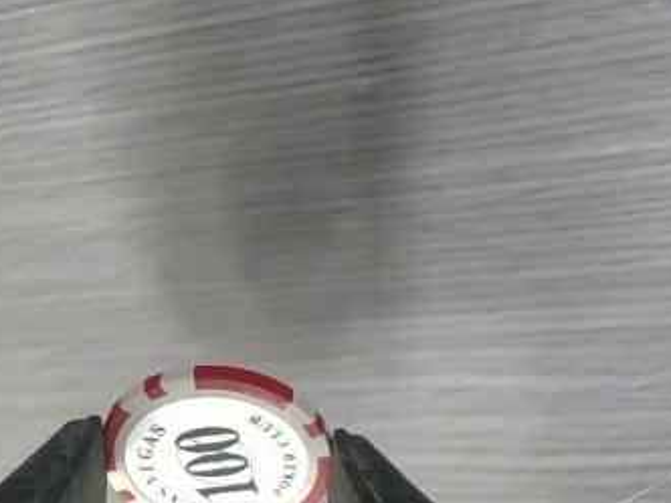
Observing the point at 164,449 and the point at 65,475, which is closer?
the point at 65,475

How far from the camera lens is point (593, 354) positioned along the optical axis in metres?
0.17

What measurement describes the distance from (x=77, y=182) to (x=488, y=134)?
0.250 ft

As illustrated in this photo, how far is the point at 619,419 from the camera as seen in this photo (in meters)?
0.18

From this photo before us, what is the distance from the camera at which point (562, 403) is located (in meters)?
0.18

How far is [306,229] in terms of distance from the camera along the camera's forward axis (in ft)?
0.54

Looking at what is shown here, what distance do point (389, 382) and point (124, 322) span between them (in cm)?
5.7

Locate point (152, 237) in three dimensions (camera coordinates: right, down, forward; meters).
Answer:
(-0.036, -0.003, 0.170)

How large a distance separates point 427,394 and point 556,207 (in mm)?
48

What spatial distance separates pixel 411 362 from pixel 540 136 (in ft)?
0.17

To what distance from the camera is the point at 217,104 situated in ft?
0.51

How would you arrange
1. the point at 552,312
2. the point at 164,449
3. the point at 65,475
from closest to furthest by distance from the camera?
the point at 65,475
the point at 164,449
the point at 552,312

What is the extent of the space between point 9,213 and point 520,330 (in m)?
0.10

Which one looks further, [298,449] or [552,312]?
[552,312]

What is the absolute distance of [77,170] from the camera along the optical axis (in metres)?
0.17

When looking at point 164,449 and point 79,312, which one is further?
point 79,312

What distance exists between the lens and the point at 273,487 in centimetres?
14.7

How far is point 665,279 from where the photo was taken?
16.3 centimetres

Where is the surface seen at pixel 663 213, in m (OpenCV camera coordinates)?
(0.055, -0.006, 0.156)

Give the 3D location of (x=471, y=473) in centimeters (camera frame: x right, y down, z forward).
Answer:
(2.9, 4.9, 19.2)

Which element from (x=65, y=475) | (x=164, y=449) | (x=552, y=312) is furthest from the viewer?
(x=552, y=312)

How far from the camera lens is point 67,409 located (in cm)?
19.7
